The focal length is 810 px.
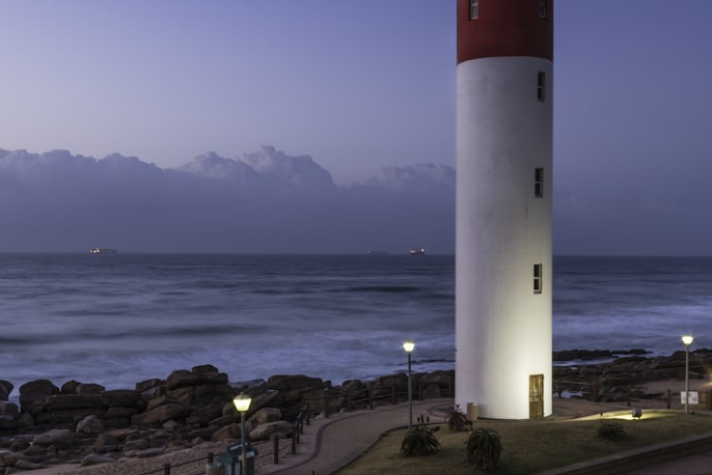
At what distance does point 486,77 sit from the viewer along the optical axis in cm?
2397

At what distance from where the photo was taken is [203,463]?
23.2m

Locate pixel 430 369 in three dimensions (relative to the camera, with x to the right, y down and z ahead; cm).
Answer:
(492, 878, 5408)

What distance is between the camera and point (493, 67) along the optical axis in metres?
23.9

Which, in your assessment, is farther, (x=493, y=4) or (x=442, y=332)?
(x=442, y=332)

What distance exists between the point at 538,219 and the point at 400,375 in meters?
22.6

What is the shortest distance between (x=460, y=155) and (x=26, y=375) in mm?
38180

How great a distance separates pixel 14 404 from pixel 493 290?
24.8 m

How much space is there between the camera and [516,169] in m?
23.9

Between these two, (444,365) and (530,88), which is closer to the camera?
(530,88)

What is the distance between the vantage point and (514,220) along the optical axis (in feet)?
78.6

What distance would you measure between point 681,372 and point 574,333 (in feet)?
98.6

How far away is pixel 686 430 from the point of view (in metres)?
21.7

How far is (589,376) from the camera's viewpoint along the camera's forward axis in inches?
1904

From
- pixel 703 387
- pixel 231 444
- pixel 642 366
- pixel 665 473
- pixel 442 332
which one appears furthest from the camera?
pixel 442 332

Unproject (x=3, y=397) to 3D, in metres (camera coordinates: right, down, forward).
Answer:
(-17.07, 7.76, 38.88)

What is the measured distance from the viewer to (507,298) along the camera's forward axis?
2403 cm

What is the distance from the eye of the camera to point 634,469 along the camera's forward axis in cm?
1907

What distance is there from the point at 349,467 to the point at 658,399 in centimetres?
2388

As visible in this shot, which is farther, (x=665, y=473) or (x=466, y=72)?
(x=466, y=72)

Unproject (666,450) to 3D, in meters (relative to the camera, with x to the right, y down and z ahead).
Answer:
(7.50, 5.14, 19.85)

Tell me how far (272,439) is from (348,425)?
3.18 metres

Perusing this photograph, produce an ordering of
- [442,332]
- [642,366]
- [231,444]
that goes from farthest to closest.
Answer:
[442,332], [642,366], [231,444]
